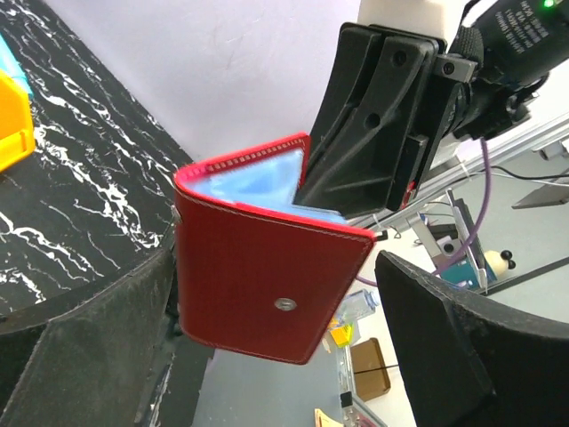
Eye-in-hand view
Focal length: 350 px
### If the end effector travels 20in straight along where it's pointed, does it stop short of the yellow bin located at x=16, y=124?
No.

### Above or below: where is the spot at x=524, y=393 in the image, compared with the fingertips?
Below.

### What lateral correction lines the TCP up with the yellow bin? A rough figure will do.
Left 11in.

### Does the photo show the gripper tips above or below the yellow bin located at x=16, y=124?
Below.

